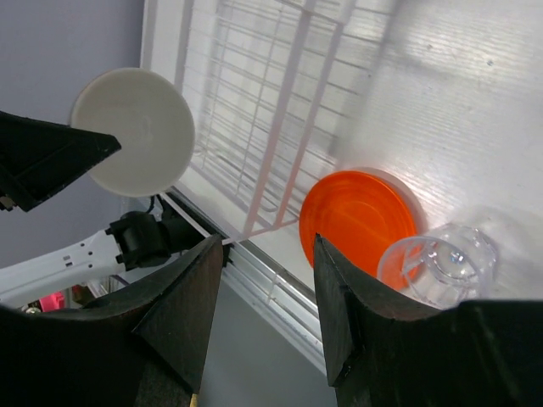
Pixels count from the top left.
Question: What's the distance from my viewpoint to point [314, 161]?
Answer: 16.6 in

Question: How far off is point [34, 281] from whoever took this picture?
Answer: 17.6 in

Question: Now find how far point [253, 89] is from point [400, 103].
Answer: 8.5 in

Question: closer to camera: point [400, 103] or point [288, 109]?
Answer: Point [400, 103]

Question: what depth is point [456, 81] at
Answer: 11.9 in

Question: Please give distance of point [527, 209] from point [314, 161].
Answer: 8.9 in

